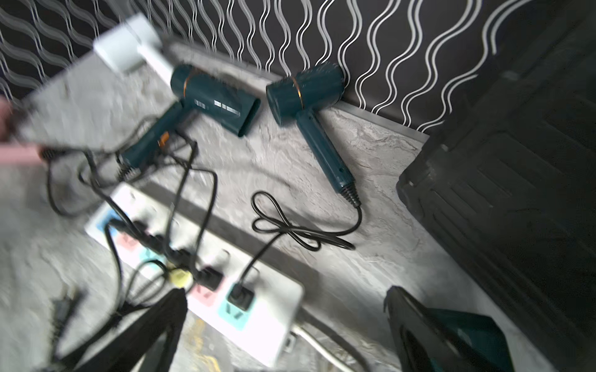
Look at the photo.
Would a sideways shift to the camera's right take the gripper away from or toward the plug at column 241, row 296?
a. away from
b. toward
a
With y growing downward, would a filter keeping objects whose y is greater than the y of the dark green blow dryer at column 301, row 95 keep the power strip?
a. yes
b. no
a
If y grows downward from the top of the photo, does the plug have a smaller y than the dark green blow dryer?
a. no
b. yes
a
